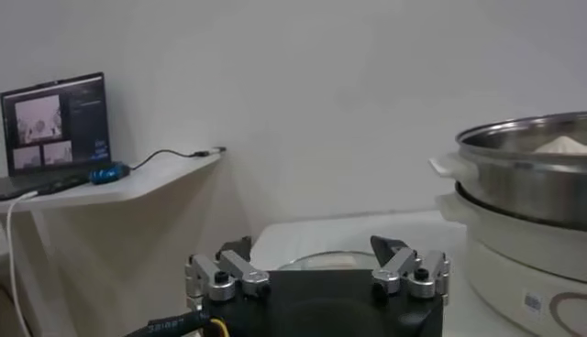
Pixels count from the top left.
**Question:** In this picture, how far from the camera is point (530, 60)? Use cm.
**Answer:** about 62.6 cm

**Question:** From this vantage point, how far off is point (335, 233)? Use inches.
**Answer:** about 27.2 in

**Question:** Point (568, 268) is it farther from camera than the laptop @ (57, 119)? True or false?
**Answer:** false

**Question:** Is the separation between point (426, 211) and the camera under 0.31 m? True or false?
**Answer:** false

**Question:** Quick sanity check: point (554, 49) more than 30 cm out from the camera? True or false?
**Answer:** true

